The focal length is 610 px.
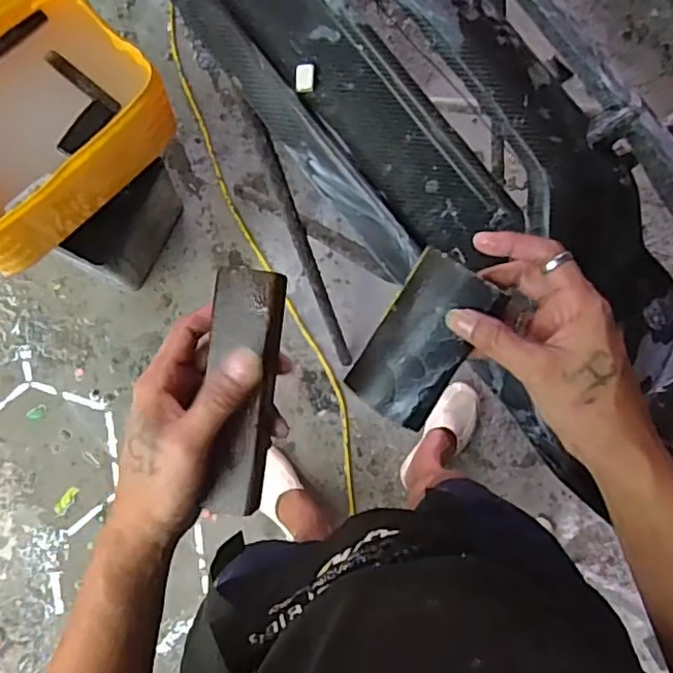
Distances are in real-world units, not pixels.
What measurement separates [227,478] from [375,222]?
321 mm

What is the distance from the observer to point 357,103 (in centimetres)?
60.1

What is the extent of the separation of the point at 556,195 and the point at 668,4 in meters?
1.486

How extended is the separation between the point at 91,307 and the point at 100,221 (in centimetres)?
34.0

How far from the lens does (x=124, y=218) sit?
1.119 metres

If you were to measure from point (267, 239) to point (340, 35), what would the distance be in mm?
858

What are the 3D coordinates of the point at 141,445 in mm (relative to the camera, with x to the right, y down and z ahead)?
(-113, 63, 357)

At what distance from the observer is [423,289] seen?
1.321ft

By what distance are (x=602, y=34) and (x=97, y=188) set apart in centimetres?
137.0

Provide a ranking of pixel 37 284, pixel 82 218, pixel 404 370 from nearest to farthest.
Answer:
pixel 404 370 → pixel 82 218 → pixel 37 284

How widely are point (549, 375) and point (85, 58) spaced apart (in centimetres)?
90.0

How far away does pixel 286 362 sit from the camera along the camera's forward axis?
0.402 m

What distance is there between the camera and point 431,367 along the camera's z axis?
0.408 metres

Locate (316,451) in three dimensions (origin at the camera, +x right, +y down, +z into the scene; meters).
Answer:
(-0.045, 0.260, 1.388)

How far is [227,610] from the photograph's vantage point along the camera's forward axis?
0.502 meters

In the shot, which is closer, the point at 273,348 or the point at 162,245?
the point at 273,348

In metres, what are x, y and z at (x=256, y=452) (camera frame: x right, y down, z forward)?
(-0.049, 0.071, 0.378)

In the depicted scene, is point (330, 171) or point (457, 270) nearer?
point (457, 270)

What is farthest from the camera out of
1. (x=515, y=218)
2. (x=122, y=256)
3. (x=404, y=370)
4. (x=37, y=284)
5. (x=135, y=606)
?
(x=37, y=284)

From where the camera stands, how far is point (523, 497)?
4.538 ft

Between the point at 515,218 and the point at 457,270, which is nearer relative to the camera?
the point at 457,270

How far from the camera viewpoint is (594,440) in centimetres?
35.5

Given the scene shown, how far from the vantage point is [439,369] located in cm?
40.9
